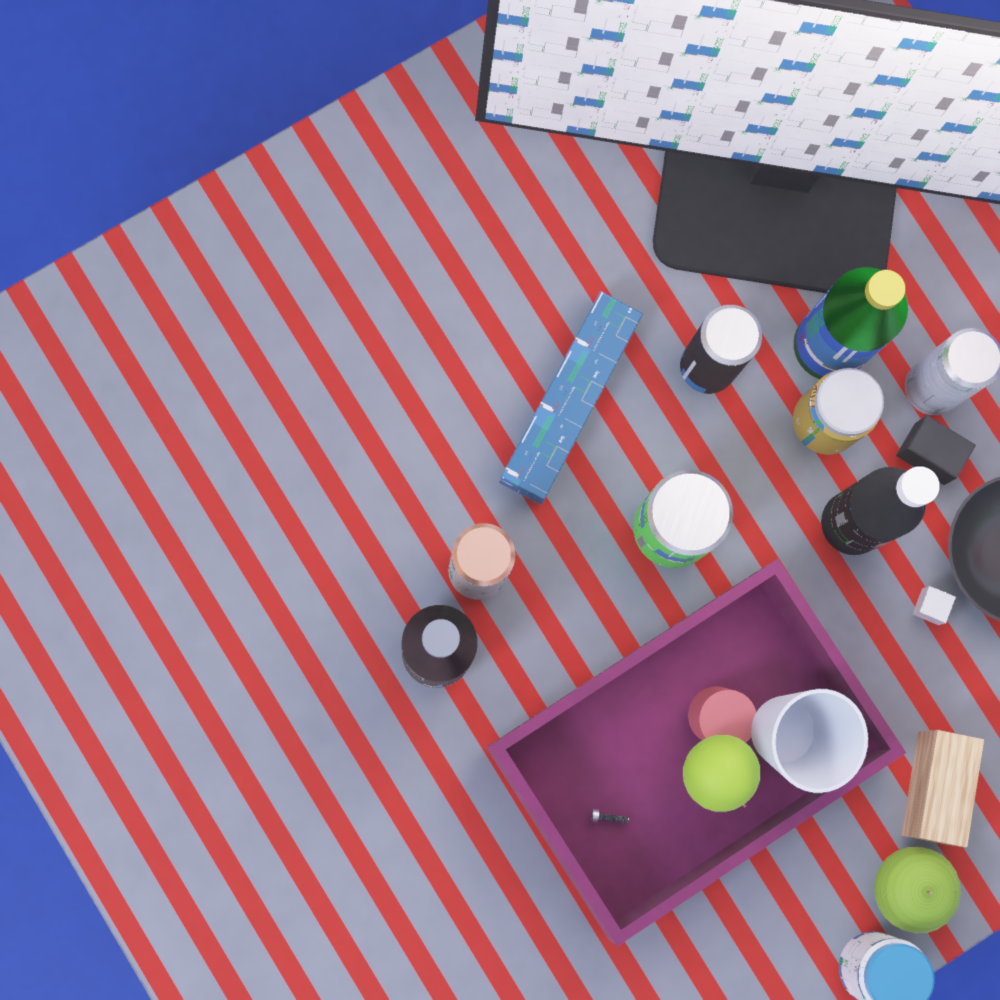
The straight-line distance between the can at x=481, y=561 and the monitor at x=763, y=113 is 0.44 meters.
From the look of it, the bottle at x=438, y=645 is 1.54 meters from the camera.
From the lens, pixel x=638, y=460 is about 1.76 meters away.
Between the can at x=481, y=561 and pixel x=194, y=115, the one that comes first in depth is the can at x=481, y=561.
The picture puts pixel x=568, y=793 at a depth of 1.71 meters.
The camera sees the box at x=570, y=398 at a depth of 1.73 meters.
The monitor at x=763, y=113 lies at roughly 1.58 meters from the camera.
The distance of pixel x=947, y=600 from the bottle at x=438, y=645 is about 0.49 meters.
